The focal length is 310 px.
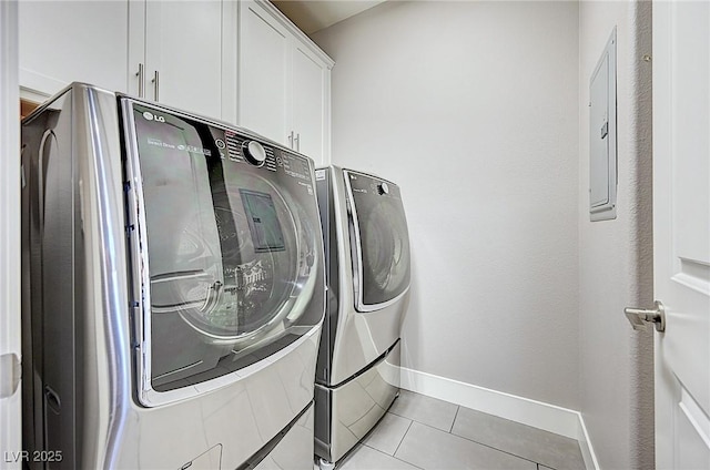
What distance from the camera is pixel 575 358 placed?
172 cm

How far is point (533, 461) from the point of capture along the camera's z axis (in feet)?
4.96

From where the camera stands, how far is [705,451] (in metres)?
0.47

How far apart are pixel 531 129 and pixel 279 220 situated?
164cm

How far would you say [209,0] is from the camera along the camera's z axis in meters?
1.63

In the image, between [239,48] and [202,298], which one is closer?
[202,298]

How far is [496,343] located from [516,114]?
141 cm

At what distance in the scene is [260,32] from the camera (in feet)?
6.24

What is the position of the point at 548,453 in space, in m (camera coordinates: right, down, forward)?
(0.99, 1.12, 1.57)

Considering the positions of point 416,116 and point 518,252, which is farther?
point 416,116

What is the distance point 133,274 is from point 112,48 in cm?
119

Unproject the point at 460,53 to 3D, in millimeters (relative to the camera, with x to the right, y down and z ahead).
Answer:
(701, -1200, 2029)

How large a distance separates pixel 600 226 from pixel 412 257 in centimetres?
113

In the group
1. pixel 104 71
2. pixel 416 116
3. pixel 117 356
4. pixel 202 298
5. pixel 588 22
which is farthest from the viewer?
pixel 416 116

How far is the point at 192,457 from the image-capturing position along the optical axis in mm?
753

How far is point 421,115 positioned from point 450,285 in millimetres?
1201

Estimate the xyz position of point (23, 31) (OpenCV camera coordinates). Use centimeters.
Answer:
(-110, -68, 102)

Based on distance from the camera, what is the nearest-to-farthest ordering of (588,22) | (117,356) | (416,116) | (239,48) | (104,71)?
(117,356), (104,71), (588,22), (239,48), (416,116)

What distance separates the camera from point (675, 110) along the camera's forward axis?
57 centimetres

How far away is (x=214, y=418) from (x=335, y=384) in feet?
2.15

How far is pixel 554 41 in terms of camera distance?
5.74 feet

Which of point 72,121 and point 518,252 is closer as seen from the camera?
point 72,121

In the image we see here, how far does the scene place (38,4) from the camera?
41.9 inches
